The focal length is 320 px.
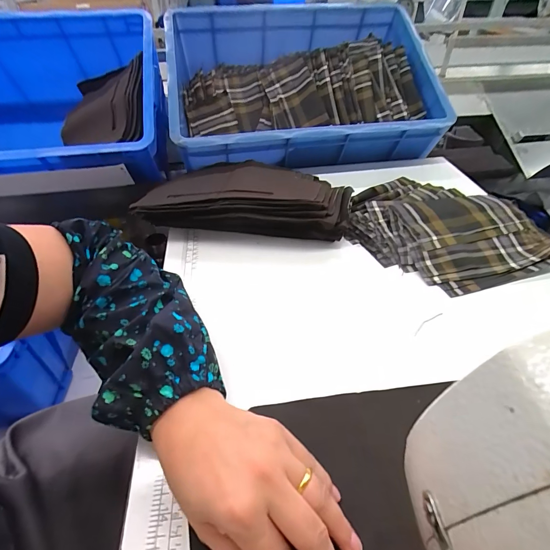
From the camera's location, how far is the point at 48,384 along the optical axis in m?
0.613

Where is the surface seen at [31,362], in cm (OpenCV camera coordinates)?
(-44.0, 15.9, 57.4)

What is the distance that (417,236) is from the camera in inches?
16.73

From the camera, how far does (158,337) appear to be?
247 millimetres

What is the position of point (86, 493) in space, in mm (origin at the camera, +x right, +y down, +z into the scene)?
(-221, 256, 372)

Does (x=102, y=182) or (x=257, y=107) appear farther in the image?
(x=257, y=107)

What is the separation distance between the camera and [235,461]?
20.1 cm

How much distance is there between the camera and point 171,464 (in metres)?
0.217

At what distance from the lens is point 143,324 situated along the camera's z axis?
277mm

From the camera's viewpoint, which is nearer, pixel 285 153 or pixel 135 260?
pixel 135 260

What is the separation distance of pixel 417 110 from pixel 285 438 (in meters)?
0.658

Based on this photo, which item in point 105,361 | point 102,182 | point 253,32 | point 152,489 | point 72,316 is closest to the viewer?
point 152,489

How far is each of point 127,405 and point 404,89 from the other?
746 millimetres

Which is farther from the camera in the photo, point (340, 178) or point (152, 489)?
point (340, 178)

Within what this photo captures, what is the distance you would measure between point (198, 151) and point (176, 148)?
0.211 metres

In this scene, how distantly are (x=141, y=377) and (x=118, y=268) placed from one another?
11.9 centimetres

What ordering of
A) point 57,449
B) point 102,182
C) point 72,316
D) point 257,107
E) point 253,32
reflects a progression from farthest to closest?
point 253,32, point 257,107, point 102,182, point 57,449, point 72,316

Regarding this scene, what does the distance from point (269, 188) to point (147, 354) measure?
314mm

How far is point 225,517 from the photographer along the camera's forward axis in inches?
7.21

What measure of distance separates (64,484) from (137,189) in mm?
464

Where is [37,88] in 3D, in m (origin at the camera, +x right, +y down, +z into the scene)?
(-0.525, -0.412, 0.702)

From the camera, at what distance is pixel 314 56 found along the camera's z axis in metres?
0.667

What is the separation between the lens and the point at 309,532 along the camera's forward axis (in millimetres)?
189
